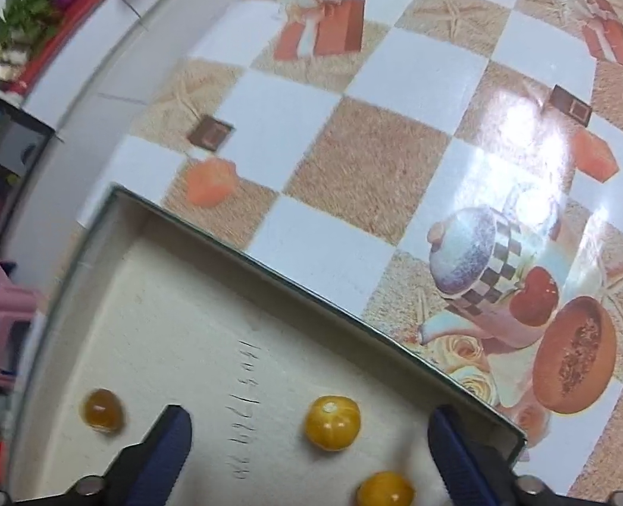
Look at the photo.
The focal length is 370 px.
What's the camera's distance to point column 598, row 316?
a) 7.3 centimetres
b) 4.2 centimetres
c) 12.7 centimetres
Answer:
c
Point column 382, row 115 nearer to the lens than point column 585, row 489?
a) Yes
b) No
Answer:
b
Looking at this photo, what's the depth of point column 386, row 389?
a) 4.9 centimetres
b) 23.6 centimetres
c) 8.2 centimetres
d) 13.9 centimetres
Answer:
d
